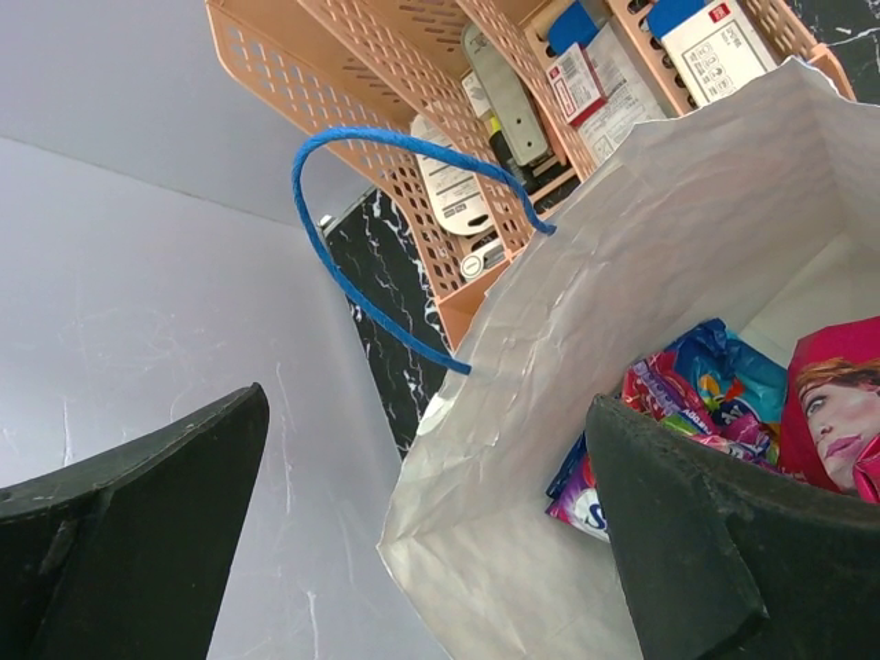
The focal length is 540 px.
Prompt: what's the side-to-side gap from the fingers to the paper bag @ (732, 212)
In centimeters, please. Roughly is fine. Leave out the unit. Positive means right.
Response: 16

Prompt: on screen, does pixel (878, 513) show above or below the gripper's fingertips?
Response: below

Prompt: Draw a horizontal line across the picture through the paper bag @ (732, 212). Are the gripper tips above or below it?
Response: below

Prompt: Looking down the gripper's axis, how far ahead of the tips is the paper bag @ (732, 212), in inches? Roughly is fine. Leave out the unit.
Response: 6

